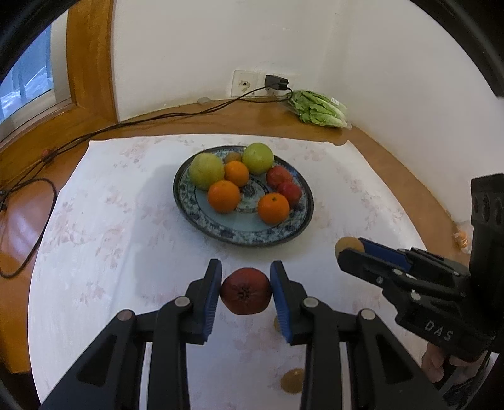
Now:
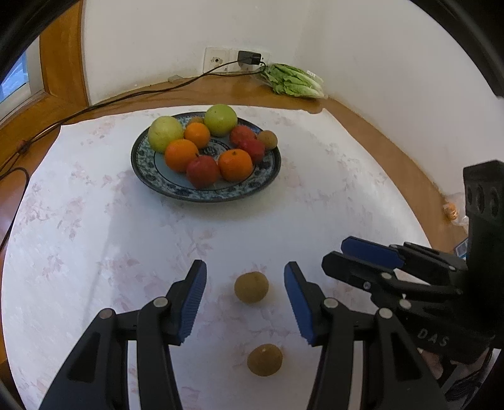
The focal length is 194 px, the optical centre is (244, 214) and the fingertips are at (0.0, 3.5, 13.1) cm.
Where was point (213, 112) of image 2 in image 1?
[252, 152]
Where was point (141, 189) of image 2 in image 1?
[184, 225]
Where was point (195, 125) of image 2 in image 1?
[235, 164]
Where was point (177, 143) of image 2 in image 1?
[222, 185]
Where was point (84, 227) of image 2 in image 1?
[126, 259]
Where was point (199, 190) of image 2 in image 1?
[242, 232]
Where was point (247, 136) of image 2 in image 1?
[285, 179]
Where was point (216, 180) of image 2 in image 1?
[256, 222]
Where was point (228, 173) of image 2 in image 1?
[268, 217]
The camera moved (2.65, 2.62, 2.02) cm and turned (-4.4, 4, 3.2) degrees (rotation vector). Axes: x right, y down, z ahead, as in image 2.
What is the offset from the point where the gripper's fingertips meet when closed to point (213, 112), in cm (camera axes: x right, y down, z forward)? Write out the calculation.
In image 1: (252, 152)
Lens distortion: too large to triangulate
Depth by eye ≈ 21.4 cm
Right of the camera ≈ -3.8 cm
Down from the camera ≈ -12.6 cm
Offset = (right, down, depth) - fingertips = (-3.8, -12.6, 21.4) - (0.0, 3.5, 13.1) = (-3.8, -16.1, 8.3) cm
Between the fingers? no
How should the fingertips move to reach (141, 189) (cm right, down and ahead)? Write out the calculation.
In image 1: (184, 225)
Lens distortion: too large to triangulate
Depth by eye ≈ 17.7 cm
Right of the camera ≈ -10.4 cm
Down from the camera ≈ -2.6 cm
Offset = (right, down, depth) - fingertips = (-10.4, -2.6, 17.7) - (0.0, 3.5, 13.1) = (-10.4, -6.1, 4.6) cm
Between the fingers? no
